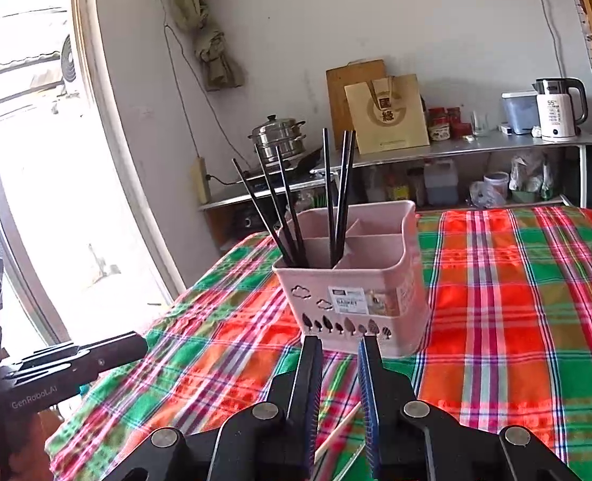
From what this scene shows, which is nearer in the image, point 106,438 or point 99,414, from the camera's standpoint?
point 106,438

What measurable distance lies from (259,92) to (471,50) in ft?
3.785

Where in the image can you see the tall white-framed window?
[35,146]

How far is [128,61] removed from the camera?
4.071 feet

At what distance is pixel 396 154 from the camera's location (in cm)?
123.0

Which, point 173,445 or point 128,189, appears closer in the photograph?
point 173,445

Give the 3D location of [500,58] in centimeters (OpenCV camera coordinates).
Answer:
(91.9, -88.7, 114.9)

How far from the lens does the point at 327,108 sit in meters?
1.645

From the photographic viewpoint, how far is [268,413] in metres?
0.073

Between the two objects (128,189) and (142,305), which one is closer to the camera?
(128,189)

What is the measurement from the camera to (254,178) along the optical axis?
4.841 ft

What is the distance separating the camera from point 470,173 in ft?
4.659

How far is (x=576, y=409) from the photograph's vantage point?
168 mm

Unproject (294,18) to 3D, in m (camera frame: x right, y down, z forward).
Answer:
(-0.049, -1.202, 1.488)

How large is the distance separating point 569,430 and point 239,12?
6.976 ft

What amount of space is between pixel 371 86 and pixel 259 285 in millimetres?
1055

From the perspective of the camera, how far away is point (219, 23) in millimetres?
1630

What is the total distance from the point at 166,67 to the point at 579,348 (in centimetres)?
181.8
